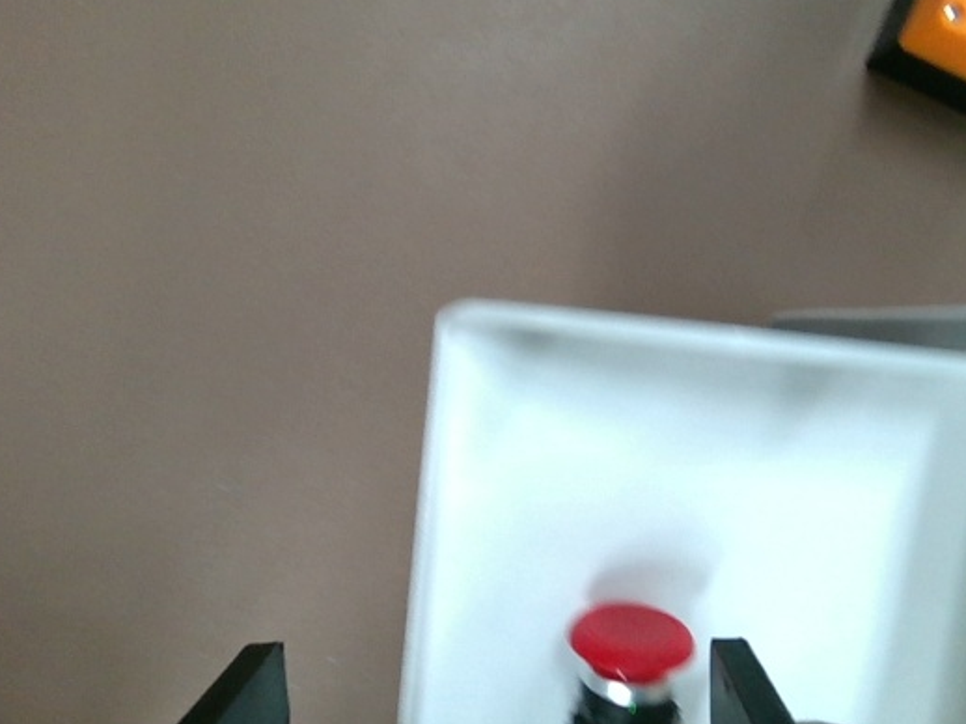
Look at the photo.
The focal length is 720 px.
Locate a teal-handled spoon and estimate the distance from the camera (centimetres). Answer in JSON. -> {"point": null, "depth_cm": null}
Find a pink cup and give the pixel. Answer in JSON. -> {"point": null}
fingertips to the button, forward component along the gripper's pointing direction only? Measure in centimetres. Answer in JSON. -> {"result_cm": 4.3}
